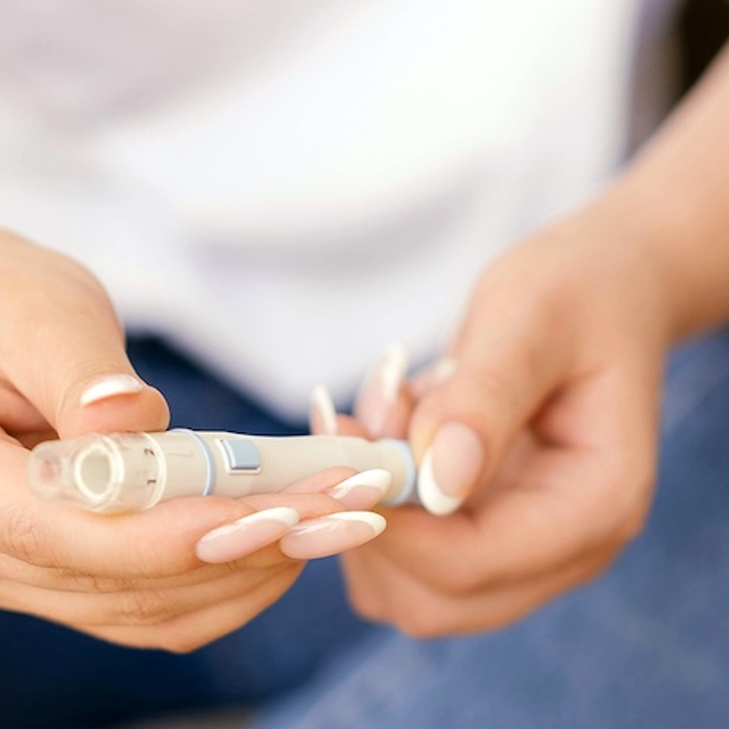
The segment joining the white medical pen at pixel column 201, row 464 and the pen cap at pixel column 99, row 471 has a length of three centimetres.
The estimate for the length of the pen cap at pixel column 99, row 471 is three centimetres.
Judging by eye, the white medical pen at pixel column 201, row 464 is forty-five centimetres from the camera.
The pen cap at pixel column 99, row 471 appears at a camera distance of forty-three centimetres.
